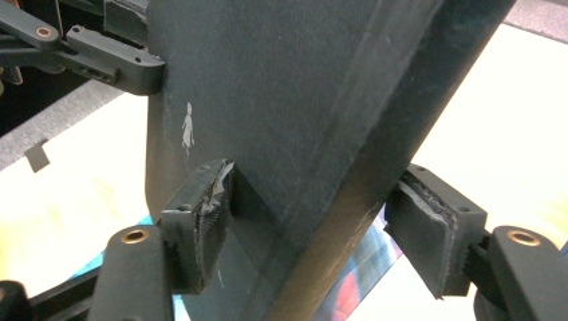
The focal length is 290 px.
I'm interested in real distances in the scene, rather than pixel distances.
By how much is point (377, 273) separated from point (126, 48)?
0.654 feet

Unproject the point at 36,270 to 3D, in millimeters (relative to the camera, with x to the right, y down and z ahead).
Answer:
(-236, 106, 277)

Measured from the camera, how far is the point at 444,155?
10.70 inches

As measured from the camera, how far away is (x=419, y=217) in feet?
0.24

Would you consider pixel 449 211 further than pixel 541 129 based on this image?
No

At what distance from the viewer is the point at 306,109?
0.07 metres

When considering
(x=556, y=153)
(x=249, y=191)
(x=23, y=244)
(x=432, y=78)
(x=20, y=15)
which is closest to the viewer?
(x=432, y=78)

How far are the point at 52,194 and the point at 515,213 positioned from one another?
1.496ft

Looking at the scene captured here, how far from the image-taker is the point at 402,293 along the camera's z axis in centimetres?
21.8

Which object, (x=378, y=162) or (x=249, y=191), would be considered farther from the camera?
(x=249, y=191)

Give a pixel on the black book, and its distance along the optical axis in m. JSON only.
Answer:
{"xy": [280, 100], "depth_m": 0.074}

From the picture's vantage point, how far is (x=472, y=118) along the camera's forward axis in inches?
11.33

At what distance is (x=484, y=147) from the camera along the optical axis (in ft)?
0.88

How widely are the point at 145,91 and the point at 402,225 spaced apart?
5.09 inches

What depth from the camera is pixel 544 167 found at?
25.0 cm

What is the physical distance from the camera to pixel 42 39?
0.12 meters

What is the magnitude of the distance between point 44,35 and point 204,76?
7.5cm

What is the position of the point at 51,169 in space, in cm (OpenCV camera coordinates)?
(-27.7, 1.1, 34.5)
